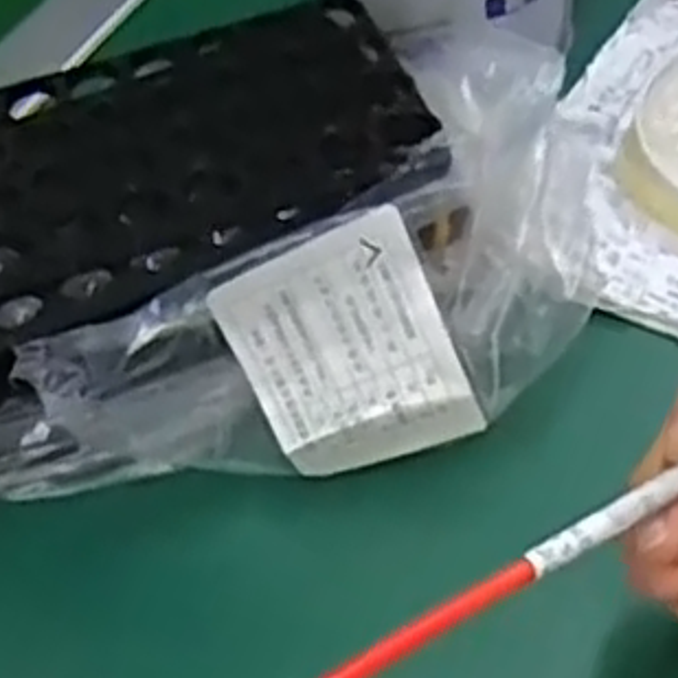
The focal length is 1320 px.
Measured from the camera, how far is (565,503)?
0.413 metres

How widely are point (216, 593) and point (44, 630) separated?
0.169 ft

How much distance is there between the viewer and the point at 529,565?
28.6 cm

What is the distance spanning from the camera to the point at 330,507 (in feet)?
1.364

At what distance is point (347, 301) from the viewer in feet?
1.277

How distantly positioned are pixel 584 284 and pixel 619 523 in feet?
0.582

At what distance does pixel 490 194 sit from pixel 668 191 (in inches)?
3.31

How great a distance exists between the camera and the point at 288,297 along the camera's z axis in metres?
0.387

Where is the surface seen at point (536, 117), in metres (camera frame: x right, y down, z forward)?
(0.062, -0.070, 0.412)

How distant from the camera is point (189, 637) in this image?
15.68 inches

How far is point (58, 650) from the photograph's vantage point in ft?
1.306

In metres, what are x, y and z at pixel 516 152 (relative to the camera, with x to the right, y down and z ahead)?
(0.057, -0.060, 0.418)

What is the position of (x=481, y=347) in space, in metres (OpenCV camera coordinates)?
(0.044, 0.003, 0.407)

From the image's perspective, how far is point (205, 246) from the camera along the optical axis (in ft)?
1.317

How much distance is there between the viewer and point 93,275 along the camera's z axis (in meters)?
0.399

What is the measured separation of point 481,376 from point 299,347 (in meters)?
0.058

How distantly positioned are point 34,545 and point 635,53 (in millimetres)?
312

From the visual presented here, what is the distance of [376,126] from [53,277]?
111mm
